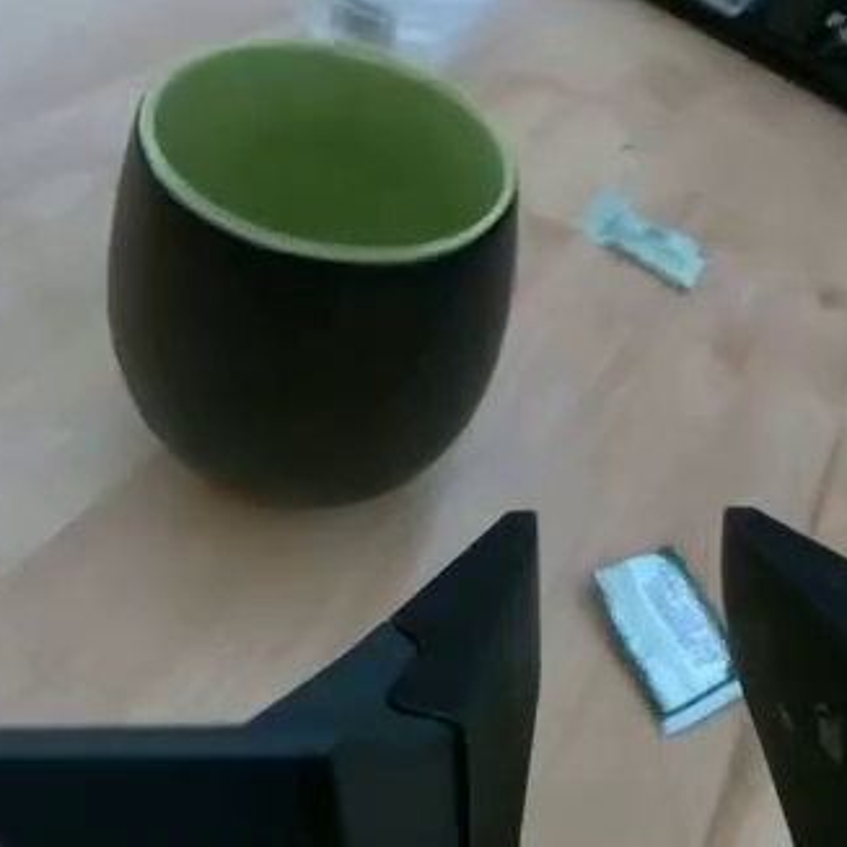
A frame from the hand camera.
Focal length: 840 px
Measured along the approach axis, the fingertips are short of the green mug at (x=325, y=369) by 79 millimetres.
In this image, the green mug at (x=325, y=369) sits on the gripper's left.
